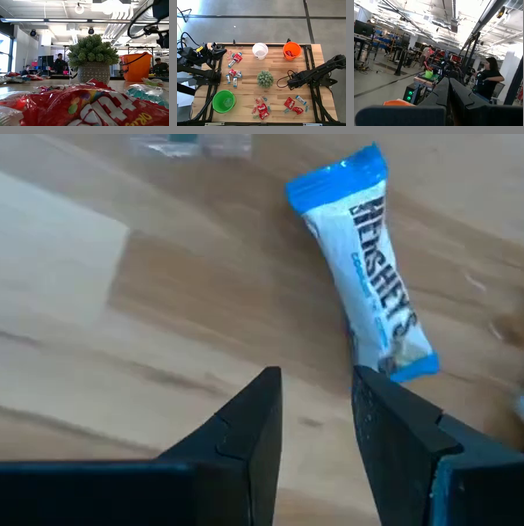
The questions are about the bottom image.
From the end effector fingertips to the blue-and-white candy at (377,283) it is 5 centimetres.
